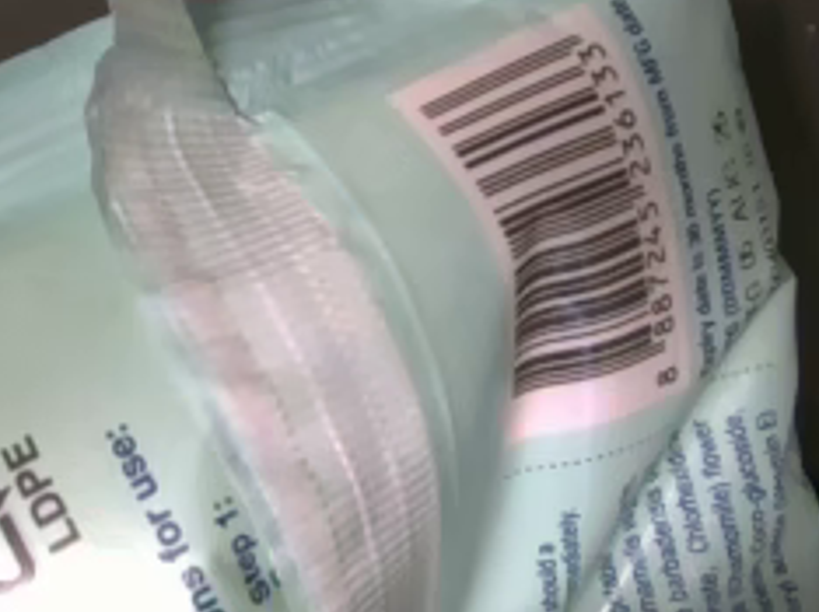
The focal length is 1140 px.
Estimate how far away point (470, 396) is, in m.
0.085
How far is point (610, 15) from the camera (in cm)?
9.1
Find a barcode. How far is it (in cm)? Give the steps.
Position in the image: (526, 117)
Edge pixels: (498, 47), (642, 404)
Size in the image = √((642 − 498)² + (404 − 47)²) = 385 px
Actual size ≈ 3.0 cm
Distance from the camera = focal length × actual size / size in the image = 1140 × 3.0 / 385 = 8.9 cm
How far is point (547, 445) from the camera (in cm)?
9.0
